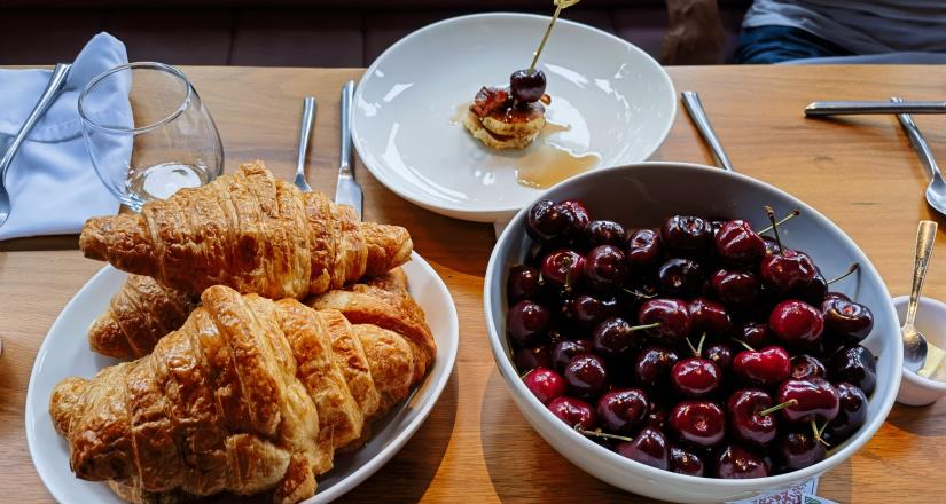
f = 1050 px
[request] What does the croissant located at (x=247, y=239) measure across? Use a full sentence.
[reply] To fit around the croissant located at (x=247, y=239), the fingers should spread 6.3 centimeters.
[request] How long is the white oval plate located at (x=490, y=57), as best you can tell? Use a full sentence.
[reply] Based on the photo, the length of the white oval plate located at (x=490, y=57) is estimated at 22.5 centimeters.
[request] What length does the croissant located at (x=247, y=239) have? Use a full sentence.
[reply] Lengthwise, the croissant located at (x=247, y=239) comes in at around 16.1 centimeters.
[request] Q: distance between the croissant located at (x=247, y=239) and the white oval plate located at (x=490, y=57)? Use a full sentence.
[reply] The distance of the croissant located at (x=247, y=239) from the white oval plate located at (x=490, y=57) is about 32.5 centimeters.
